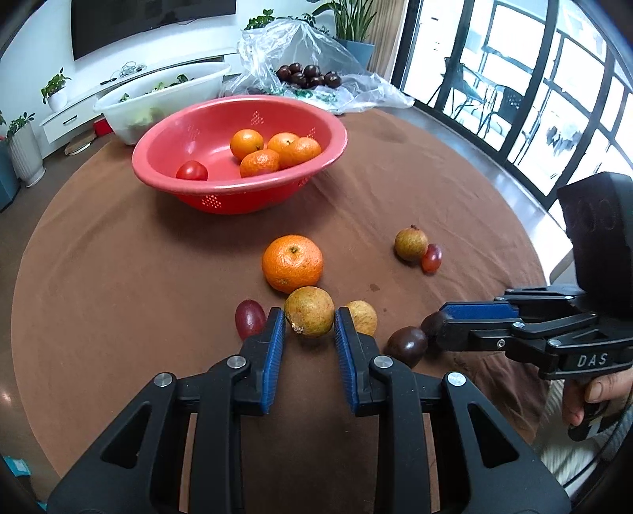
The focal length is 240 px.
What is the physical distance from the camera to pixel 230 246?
183mm

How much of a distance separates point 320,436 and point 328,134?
23.7cm

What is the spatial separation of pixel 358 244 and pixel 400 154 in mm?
196

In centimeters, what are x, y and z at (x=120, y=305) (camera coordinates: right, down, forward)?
(-14.1, 3.9, 13.9)

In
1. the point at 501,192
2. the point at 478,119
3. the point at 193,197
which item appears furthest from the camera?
the point at 478,119

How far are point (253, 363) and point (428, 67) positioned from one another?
2.975 m

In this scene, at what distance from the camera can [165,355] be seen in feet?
0.414

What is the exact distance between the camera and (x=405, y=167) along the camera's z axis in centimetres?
28.8

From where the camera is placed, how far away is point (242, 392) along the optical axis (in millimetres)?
66

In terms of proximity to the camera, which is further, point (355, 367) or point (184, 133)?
point (184, 133)

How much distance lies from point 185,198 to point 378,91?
30.3 centimetres

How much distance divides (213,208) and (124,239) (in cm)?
9.5

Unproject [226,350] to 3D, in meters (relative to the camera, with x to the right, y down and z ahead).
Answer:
(-0.050, 0.059, 0.135)

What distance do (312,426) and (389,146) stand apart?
345 millimetres

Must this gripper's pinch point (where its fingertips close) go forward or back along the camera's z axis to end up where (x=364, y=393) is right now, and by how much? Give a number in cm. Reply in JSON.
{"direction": "back", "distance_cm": 6.4}

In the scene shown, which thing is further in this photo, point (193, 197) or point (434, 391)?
point (193, 197)

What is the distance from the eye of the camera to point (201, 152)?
0.245 metres

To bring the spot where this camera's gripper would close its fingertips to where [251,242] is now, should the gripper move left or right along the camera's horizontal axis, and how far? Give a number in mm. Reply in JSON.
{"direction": "left", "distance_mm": 45}

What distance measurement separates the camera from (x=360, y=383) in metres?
0.070

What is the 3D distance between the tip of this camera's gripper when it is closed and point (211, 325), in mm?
65

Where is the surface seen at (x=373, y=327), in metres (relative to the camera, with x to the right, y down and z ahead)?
(0.038, 0.043, 0.136)

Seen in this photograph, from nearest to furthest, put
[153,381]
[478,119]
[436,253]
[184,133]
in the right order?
[153,381] < [436,253] < [184,133] < [478,119]

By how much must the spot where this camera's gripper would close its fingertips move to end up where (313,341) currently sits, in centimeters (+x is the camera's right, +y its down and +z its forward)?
(0.3, 2.0, 1.5)

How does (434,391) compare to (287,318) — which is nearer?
(434,391)

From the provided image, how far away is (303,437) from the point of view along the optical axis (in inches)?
4.29

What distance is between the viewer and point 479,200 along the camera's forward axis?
0.890ft

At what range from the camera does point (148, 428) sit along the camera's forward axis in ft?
0.138
